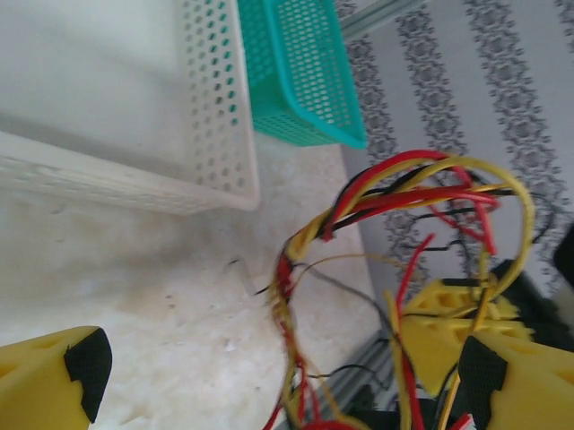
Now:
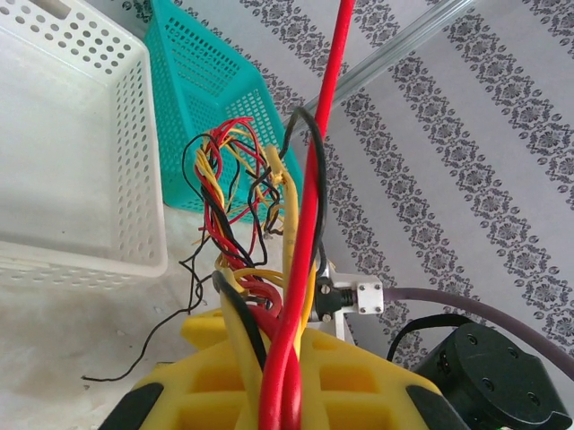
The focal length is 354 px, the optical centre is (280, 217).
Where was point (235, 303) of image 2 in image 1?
on the gripper
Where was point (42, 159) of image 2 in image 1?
[116, 53]
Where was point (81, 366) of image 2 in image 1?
[166, 286]
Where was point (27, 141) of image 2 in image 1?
[99, 27]
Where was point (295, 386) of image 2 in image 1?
on the gripper
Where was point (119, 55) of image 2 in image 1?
out of view
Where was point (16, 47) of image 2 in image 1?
out of view
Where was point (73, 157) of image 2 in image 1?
[143, 52]
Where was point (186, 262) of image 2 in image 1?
hidden
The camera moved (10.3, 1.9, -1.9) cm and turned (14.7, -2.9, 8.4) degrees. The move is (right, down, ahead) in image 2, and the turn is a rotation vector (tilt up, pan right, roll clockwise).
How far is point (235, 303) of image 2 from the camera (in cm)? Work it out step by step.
In image 1: it moves with the camera, so can't triangulate
Depth ~ 8.0 cm
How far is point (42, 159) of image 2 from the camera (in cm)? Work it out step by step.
In image 1: (116, 53)
Lens distortion: small
With the camera's turn undone = (116, 53) rotated by (-14.7, 2.9, -8.4) degrees = (134, 177)
Parallax in x = 134 - 42 = 92 px
Pixels from centre = 134 - 280 = -146 px
Depth = (focal length * move right - pixels from centre * move ahead) / parallax = (354 * 10.3 - (-146) * (-1.9)) / 92 = (3646.2 - 277.4) / 92 = 3368.8 / 92 = 36.6 cm
